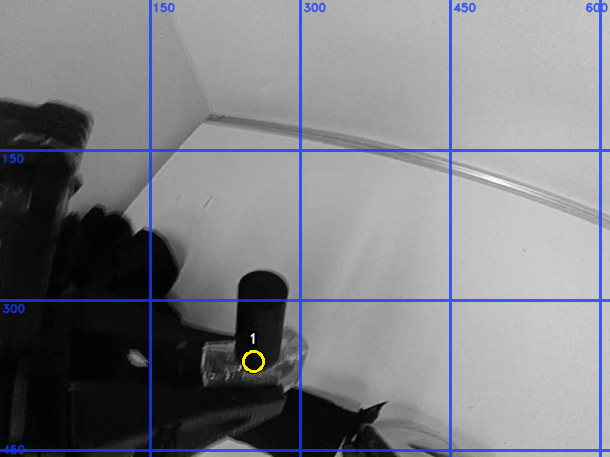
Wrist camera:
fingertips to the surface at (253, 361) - 3.2 cm.
